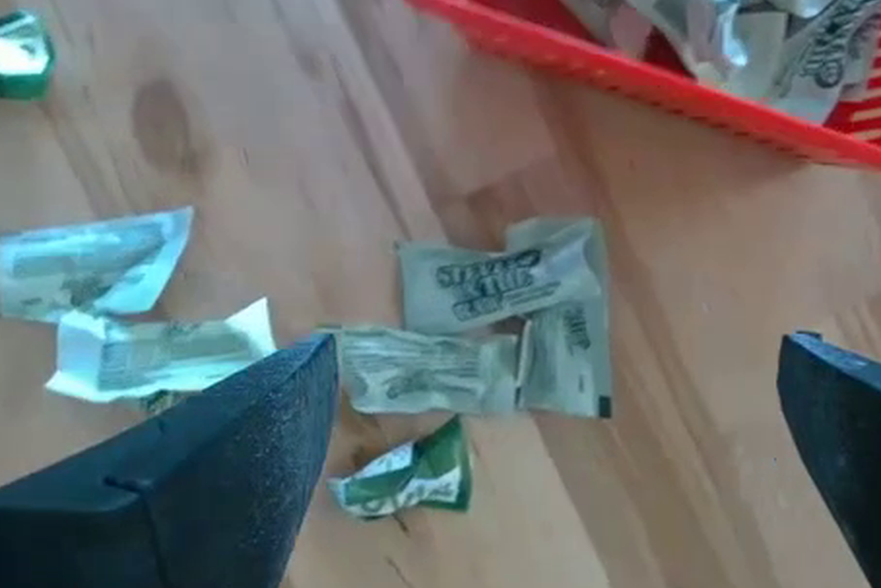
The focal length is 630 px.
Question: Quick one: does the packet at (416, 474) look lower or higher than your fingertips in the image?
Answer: lower

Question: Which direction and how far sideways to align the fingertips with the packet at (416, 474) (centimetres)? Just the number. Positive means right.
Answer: -3.9

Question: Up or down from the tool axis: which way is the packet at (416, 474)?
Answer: down

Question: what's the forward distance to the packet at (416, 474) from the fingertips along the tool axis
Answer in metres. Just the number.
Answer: 0.061

